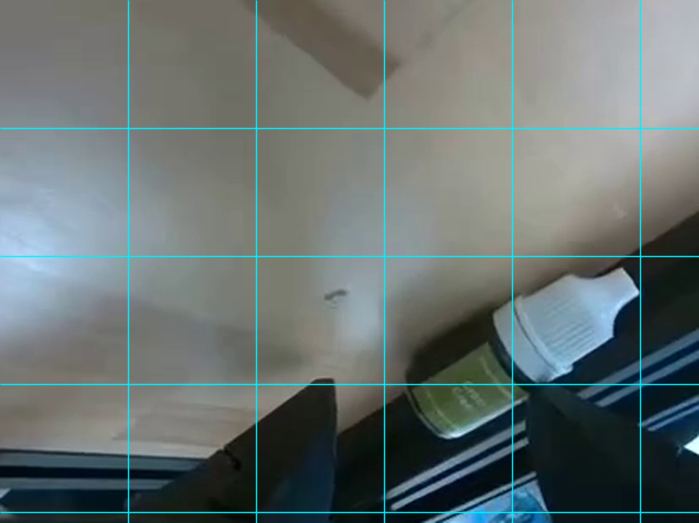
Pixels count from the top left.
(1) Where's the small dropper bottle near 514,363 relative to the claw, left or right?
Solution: right
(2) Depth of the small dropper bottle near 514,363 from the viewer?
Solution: about 10.4 cm
